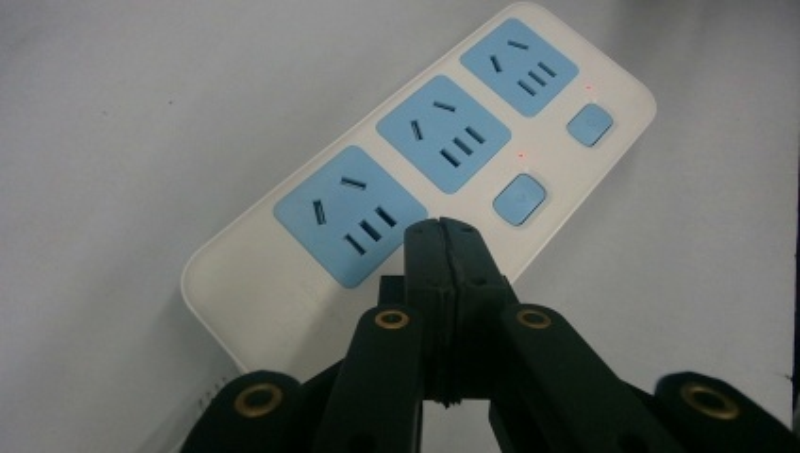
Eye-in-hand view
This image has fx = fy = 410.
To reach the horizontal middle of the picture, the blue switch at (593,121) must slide left.
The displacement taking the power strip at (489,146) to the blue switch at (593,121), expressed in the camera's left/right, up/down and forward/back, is 1.5 inches to the right, 0.4 inches up and 0.3 inches forward.
